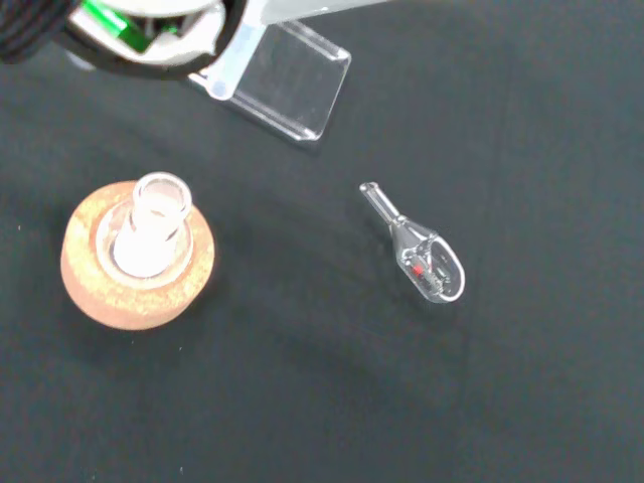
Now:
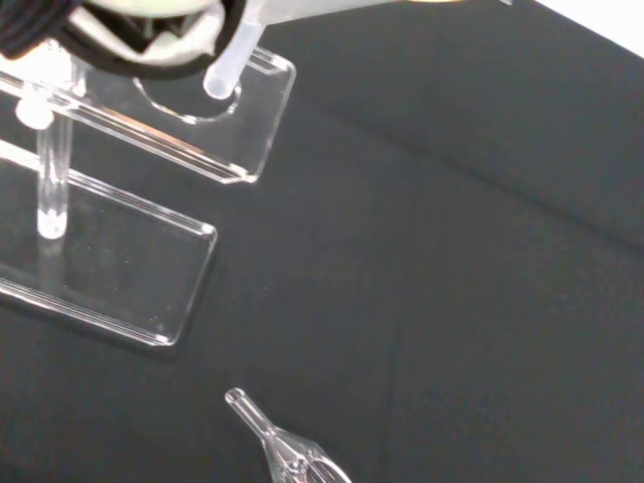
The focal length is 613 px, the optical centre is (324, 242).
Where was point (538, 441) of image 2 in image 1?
[607, 277]
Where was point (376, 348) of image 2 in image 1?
[477, 179]
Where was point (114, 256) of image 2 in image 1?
[268, 62]
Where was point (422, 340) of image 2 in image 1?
[514, 181]
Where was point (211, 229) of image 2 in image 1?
[346, 55]
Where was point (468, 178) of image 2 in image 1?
[555, 58]
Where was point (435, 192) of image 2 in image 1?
[527, 64]
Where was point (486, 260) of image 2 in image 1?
[569, 128]
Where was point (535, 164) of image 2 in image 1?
[612, 58]
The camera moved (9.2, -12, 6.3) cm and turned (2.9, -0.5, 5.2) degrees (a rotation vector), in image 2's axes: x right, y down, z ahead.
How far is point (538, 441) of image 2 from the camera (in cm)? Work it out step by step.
Same point in image 1: (607, 277)
Lens distortion: small
Corrected for the turn = (607, 277) rotated by (-2.9, 0.5, -5.2) degrees = (618, 282)
Disparity in y = 282 - 441 = -159 px
Pixels from centre = 282 - 242 = 40 px
Depth = (focal length * move down - pixels from centre * move ahead) / disparity = (613 * (-12) - 40 * 6.3) / (-159) = (-7356 - 252) / (-159) = -7608 / (-159) = 47.8 cm
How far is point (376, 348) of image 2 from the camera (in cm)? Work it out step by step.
Same point in image 1: (477, 179)
Lens distortion: small
Corrected for the turn = (477, 179) rotated by (-2.9, 0.5, -5.2) degrees = (477, 196)
Disparity in y = 196 - 348 = -152 px
Pixels from centre = 196 - 242 = -46 px
Depth = (focal length * move down - pixels from centre * move ahead) / disparity = (613 * (-12) - (-46) * 6.3) / (-152) = (-7356 - (-289.8)) / (-152) = -7066.2 / (-152) = 46.5 cm
